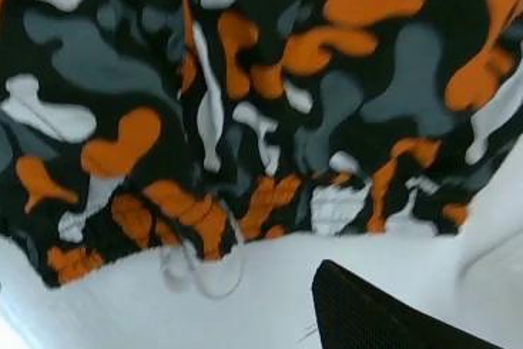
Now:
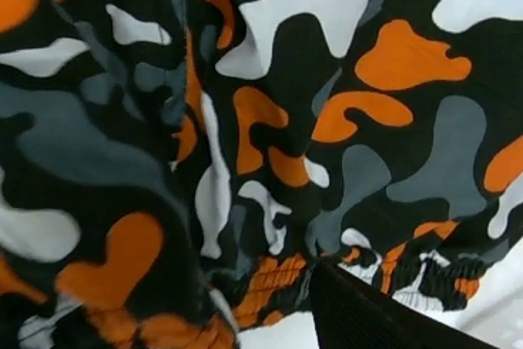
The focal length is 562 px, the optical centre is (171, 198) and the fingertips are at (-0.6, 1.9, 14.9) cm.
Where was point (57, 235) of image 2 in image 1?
[80, 122]
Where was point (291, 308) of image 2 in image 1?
[291, 226]
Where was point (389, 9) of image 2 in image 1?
out of view
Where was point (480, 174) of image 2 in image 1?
[441, 92]
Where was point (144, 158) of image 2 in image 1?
[147, 69]
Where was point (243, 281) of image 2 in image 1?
[245, 197]
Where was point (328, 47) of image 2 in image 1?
out of view
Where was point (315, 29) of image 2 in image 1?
out of view
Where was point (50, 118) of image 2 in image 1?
[75, 41]
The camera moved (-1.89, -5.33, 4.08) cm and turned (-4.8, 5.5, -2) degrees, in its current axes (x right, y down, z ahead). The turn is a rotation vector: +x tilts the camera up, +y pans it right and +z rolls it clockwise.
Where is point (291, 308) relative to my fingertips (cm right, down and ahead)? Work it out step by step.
Same point in image 1: (291, 226)
Lens distortion: small
Corrected for the turn = (291, 226) rotated by (4.8, -5.5, 2) degrees = (235, 182)
Disparity in y = 182 - 308 = -126 px
Pixels from centre = 182 - 198 = -16 px
Depth = (focal length * move down - pixels from centre * move ahead) / disparity = (562 * (-5.33) - (-16) * 4.08) / (-126) = (-2995.46 - (-65.28)) / (-126) = -2930.18 / (-126) = 23.3 cm
Right of the camera = (x - centre x) * depth / focal length = (291 - 171) * 23.3 / 562 = 5.0 cm
Down from the camera = (y - centre y) * depth / focal length = (308 - 198) * 23.3 / 562 = 4.6 cm
Offset = (right, down, depth) - fingertips = (5.0, 4.6, 23.3) - (-0.6, 1.9, 14.9) = (5.6, 2.7, 8.4) cm
Between the fingers? no
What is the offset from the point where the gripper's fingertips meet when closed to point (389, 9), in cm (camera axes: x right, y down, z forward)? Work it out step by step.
Same point in image 1: out of view, so can't triangulate
Estimated depth: about 18.9 cm
Right of the camera = (x - centre x) * depth / focal length = (389 - 171) * 18.9 / 562 = 7.3 cm
Down from the camera = (y - centre y) * depth / focal length = (9 - 198) * 18.9 / 562 = -6.4 cm
Offset = (right, down, depth) - fingertips = (7.3, -6.4, 18.9) - (-0.6, 1.9, 14.9) = (7.9, -8.3, 4.0) cm
Between the fingers? no
